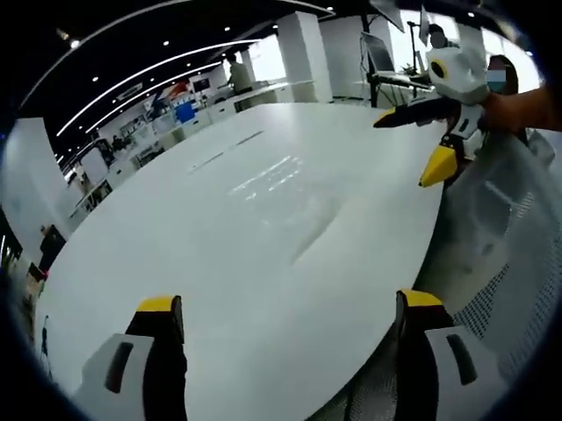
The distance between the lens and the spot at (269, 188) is 13.6 in.
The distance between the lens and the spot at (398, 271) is 6.9 in.
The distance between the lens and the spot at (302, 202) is 11.6 in.
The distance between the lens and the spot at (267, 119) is 30.0 in.
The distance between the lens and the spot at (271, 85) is 133.8 in.
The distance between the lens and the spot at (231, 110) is 94.0 in.
